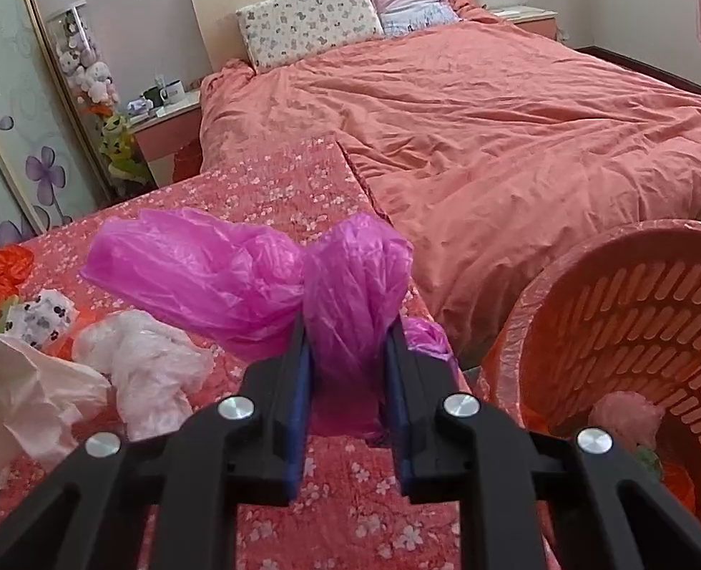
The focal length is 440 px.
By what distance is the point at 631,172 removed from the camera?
699 mm

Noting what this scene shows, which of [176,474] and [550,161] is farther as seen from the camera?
[550,161]

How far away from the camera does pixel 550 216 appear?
2.218ft

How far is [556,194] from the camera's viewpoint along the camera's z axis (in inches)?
27.96

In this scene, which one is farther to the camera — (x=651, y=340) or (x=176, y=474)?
(x=651, y=340)

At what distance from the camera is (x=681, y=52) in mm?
1801

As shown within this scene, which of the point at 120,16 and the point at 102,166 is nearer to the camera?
the point at 120,16

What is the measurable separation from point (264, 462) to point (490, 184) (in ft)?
2.644

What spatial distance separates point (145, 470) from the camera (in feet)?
0.229

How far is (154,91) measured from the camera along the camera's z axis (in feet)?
6.620

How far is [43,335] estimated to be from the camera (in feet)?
0.880

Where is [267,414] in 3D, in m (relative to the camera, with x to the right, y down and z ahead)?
(-0.016, 0.025, 0.082)

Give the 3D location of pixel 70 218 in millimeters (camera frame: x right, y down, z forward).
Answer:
(-1420, -288, 1887)

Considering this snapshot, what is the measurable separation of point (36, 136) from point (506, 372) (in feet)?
7.423

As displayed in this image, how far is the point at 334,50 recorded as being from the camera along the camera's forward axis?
188.7cm

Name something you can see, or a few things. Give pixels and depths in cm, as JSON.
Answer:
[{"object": "floral cloth", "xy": [350, 537], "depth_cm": 18.1}]

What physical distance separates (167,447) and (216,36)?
2377 millimetres

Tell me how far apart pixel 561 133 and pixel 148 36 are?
215.4 cm
